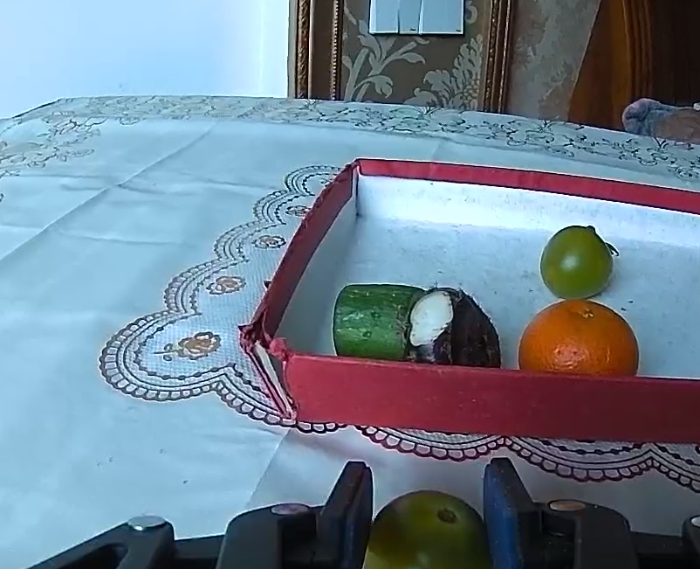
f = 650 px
real distance point (194, 519) to point (155, 83) (mm)	824
depth of point (136, 461) (mm)	202
point (194, 519) z-depth (mm)	180
